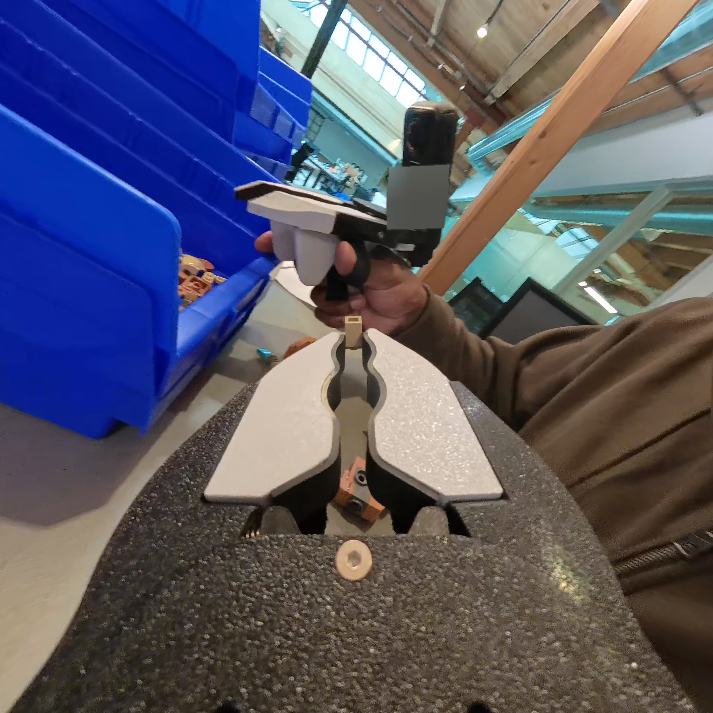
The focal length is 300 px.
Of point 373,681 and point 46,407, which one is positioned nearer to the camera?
point 373,681

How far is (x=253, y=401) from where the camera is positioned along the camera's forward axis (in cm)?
8.8

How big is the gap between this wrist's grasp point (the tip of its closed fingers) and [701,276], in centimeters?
253.7

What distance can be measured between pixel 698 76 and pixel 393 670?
444.3 cm

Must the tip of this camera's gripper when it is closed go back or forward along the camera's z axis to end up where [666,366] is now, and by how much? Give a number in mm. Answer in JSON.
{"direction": "forward", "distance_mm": 126}

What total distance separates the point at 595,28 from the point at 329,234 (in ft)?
15.139

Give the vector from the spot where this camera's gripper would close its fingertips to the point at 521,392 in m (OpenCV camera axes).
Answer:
(0.216, 0.056, 0.247)

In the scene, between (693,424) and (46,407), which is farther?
(693,424)

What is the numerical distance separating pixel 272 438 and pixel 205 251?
0.267 m

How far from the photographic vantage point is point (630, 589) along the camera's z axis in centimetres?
19.7

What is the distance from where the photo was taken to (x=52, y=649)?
9.9 centimetres

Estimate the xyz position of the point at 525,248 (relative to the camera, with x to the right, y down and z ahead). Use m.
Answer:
(2.176, -1.388, 3.849)

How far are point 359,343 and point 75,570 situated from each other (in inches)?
5.58

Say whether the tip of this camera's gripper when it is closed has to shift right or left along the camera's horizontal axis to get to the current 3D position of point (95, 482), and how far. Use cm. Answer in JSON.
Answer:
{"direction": "left", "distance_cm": 11.9}

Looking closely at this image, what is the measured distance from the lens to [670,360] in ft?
0.888

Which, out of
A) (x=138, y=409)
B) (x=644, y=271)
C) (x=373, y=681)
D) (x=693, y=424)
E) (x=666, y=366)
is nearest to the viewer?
(x=373, y=681)

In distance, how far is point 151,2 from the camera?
0.218 metres

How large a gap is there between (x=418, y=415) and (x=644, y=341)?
351mm

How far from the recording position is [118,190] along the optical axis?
8.3cm

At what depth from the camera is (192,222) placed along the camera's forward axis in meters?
0.271

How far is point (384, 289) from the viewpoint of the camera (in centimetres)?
26.9

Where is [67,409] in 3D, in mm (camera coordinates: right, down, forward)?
(-131, 24, 136)

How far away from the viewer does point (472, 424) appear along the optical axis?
0.080 m

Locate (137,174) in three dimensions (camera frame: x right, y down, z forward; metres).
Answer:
(-0.186, -0.154, 0.253)

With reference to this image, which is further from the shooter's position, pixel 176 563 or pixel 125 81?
pixel 125 81

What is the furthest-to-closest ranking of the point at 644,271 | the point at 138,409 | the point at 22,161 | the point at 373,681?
the point at 644,271 > the point at 138,409 > the point at 22,161 > the point at 373,681

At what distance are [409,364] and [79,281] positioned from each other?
0.372ft
